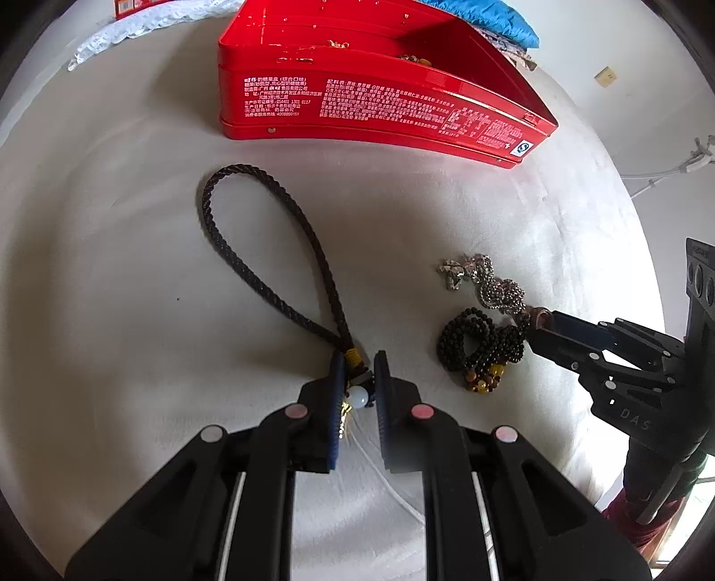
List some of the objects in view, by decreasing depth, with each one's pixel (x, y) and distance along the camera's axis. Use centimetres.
1. silver chain necklace: [506, 296], 16.3 cm
2. black bead bracelet: [483, 369], 14.1 cm

